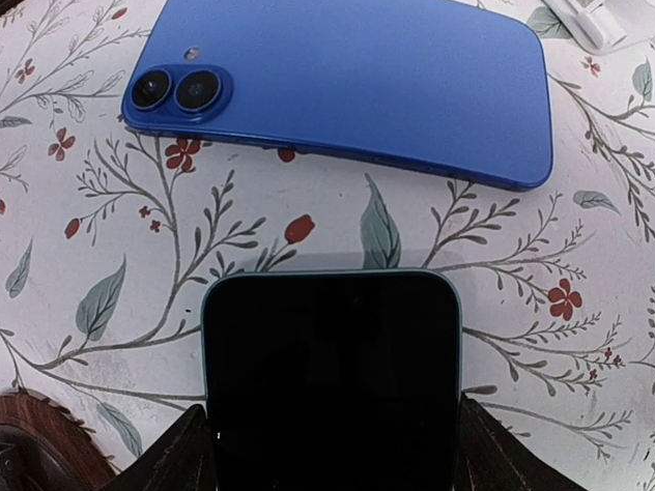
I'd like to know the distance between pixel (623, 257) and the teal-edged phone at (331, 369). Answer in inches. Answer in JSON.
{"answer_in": 4.5}
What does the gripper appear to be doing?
It seems to be picking up or putting down a dark-screened device.
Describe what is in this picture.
A blue phone lies back side up on a white floral cloth, with a dark-screened, teal-edged device between black gripper fingers in front of it, part of a white object at the top right and a round brown item at the bottom left.
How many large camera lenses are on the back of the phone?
Two lenses
